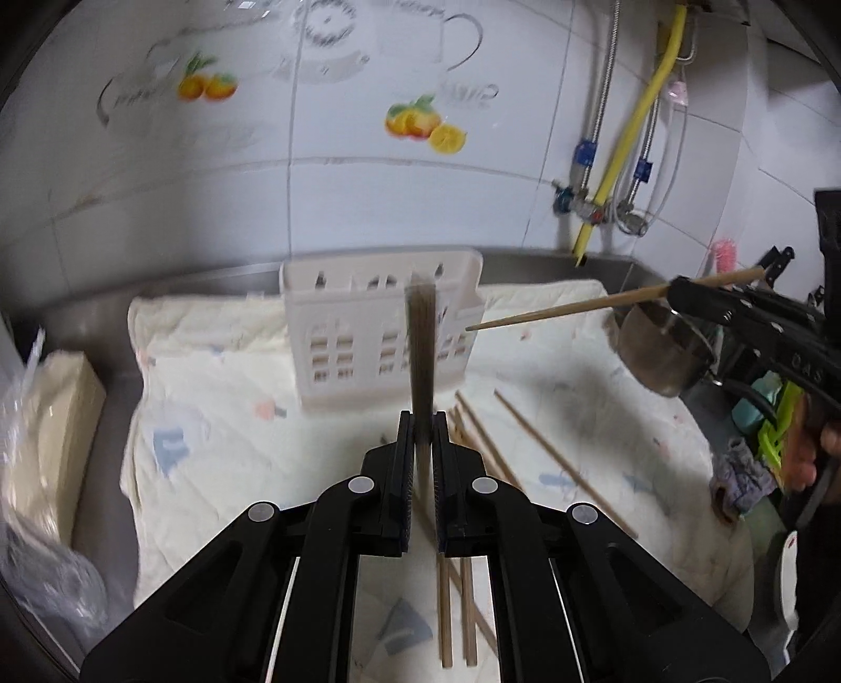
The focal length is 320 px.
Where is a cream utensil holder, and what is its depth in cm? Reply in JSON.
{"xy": [357, 342], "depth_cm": 27.3}
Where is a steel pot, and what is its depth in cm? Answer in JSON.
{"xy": [662, 352], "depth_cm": 37.8}
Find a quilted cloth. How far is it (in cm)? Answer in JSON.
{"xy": [221, 421], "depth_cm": 27.7}
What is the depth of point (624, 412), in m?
0.374
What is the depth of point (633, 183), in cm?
41.6
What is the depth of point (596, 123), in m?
0.326
